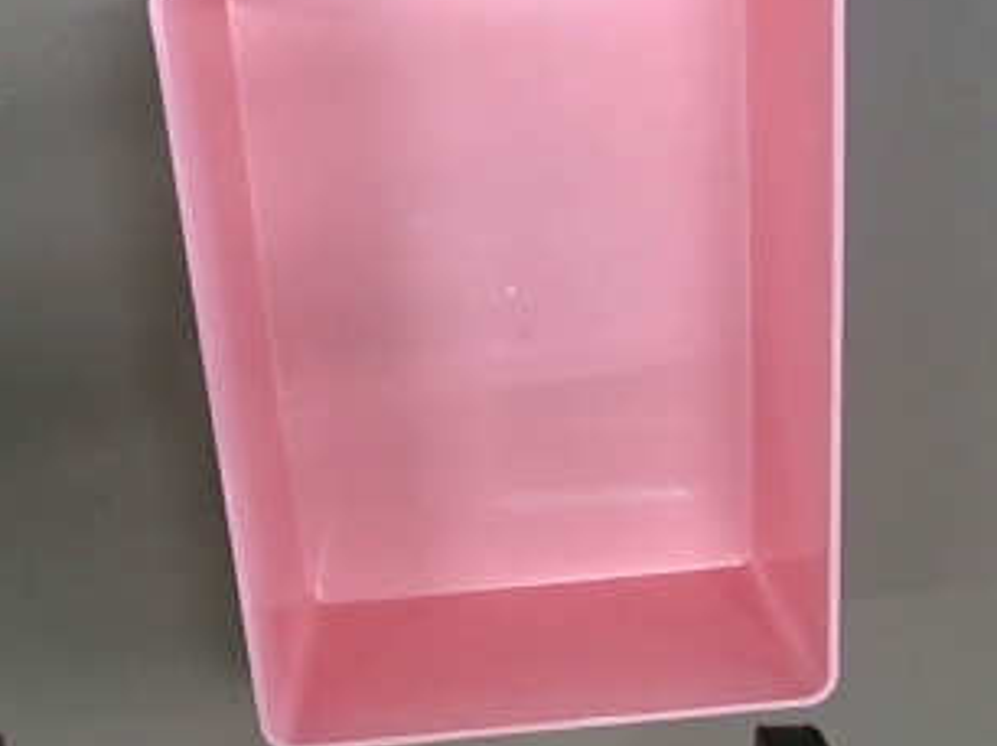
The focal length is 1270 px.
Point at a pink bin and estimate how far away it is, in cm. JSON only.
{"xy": [513, 187], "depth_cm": 55.5}
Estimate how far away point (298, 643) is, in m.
0.579
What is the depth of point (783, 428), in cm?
54.8
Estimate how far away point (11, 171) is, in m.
0.545
